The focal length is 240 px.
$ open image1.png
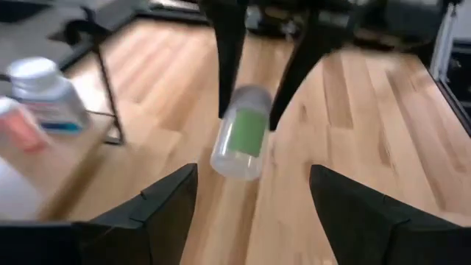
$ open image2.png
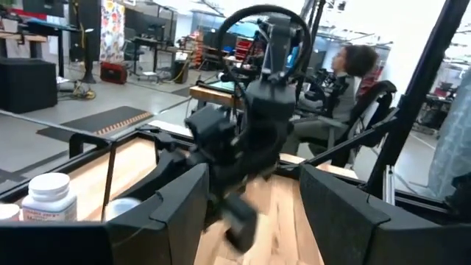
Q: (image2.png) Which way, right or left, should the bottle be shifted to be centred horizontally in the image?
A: right
